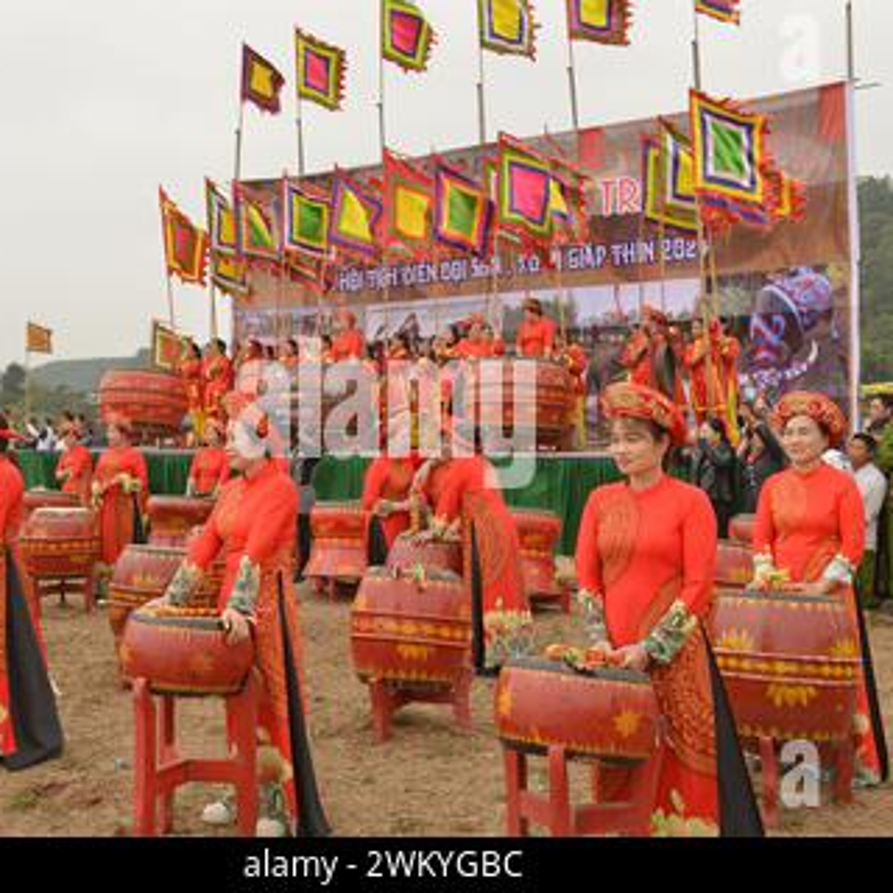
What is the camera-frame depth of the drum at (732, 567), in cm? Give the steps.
Edges: (733, 543), (733, 587)
Real size across the view ≈ 24.7 cm
Size in the image = 587 - 543 = 44 px
Focal length ≈ 1130 px
Depth = focal length * real size / size in the image = 1130 * 24.7 / 44 = 634.3 cm
